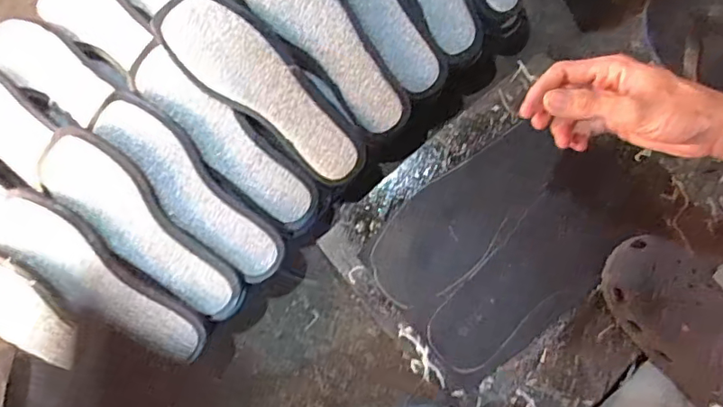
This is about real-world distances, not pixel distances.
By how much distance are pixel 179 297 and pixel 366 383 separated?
0.216 metres

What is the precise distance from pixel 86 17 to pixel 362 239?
0.407 meters

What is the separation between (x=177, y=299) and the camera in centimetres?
57.6

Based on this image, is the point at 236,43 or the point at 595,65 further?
the point at 236,43

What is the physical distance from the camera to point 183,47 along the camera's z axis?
55.5 cm

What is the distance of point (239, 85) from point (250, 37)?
49 millimetres

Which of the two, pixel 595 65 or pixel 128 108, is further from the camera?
pixel 128 108

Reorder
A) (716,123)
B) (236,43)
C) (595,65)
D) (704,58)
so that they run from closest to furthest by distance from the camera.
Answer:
(716,123), (595,65), (236,43), (704,58)

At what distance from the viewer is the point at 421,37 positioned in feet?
1.908

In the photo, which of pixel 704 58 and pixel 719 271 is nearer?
pixel 719 271

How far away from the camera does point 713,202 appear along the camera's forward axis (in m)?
0.594

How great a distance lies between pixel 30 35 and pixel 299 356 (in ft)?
1.547

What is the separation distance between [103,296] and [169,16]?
0.280 metres

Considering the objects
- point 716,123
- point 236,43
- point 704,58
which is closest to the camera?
point 716,123

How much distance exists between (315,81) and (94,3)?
0.283 m

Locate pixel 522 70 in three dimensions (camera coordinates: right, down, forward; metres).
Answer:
(0.182, -0.150, 0.599)

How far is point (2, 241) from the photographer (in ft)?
1.907

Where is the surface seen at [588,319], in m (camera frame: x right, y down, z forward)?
(0.226, 0.115, 0.534)

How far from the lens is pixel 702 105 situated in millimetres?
392

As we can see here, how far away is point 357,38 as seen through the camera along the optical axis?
0.561 meters

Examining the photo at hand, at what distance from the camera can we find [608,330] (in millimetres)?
532

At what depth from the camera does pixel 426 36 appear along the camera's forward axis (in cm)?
58.5

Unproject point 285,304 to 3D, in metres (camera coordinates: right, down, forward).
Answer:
(-0.085, 0.114, 0.636)
